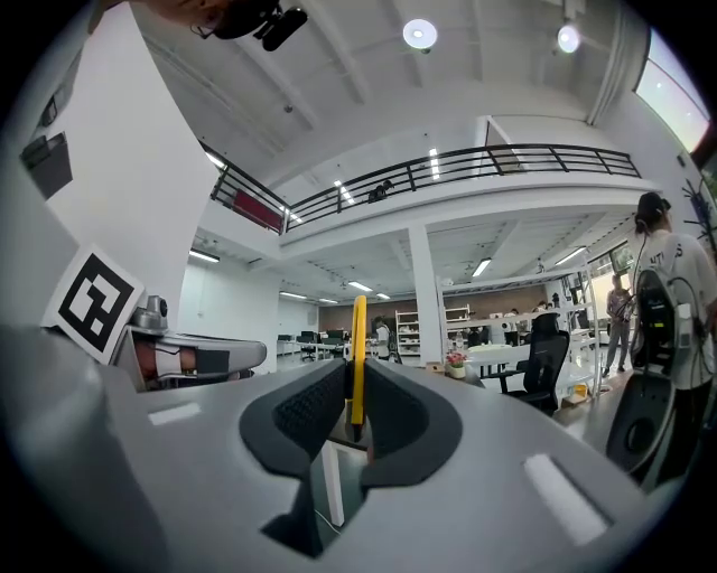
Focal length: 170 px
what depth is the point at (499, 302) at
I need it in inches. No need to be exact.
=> Roughly 178 inches.
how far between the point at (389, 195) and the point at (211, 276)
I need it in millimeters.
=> approx 3526 millimeters
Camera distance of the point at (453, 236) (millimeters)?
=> Estimated at 2541 millimeters.
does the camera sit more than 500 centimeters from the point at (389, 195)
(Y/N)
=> N
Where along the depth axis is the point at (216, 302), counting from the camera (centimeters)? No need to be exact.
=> The camera is 271 centimeters from the point at (216, 302).
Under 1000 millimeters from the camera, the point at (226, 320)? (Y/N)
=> N
